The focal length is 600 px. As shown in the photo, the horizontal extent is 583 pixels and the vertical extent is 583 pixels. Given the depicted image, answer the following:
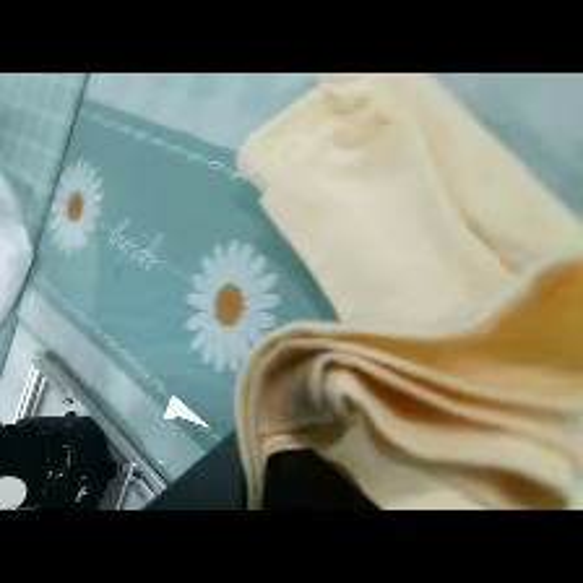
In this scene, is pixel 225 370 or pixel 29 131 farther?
pixel 29 131

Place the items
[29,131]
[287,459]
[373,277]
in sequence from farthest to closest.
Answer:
[29,131] > [373,277] > [287,459]

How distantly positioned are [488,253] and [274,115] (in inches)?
10.13

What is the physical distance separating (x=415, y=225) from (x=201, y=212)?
0.840ft

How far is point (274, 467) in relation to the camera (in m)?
0.164

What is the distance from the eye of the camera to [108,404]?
67.7 centimetres

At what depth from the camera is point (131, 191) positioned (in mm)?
697

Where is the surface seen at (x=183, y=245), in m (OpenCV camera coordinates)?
(-0.072, -0.081, 0.617)

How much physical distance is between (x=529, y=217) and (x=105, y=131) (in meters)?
0.556

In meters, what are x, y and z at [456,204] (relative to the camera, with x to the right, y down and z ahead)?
(0.134, -0.079, 0.394)

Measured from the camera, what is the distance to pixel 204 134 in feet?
2.012

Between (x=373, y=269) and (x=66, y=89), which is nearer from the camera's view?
(x=373, y=269)

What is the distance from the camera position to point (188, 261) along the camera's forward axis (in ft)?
1.999

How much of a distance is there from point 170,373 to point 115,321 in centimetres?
12.2

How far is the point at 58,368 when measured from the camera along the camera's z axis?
0.747 m

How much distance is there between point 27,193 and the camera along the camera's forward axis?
0.887m

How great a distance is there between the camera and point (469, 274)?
0.375 metres

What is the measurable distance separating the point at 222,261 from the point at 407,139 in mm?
212

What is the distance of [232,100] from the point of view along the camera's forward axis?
1.930 ft

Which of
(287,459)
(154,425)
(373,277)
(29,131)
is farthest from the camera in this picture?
(29,131)

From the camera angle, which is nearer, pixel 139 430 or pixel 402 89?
pixel 402 89

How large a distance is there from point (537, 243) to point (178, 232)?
1.220 feet

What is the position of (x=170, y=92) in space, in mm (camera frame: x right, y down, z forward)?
(-92, -257, 663)
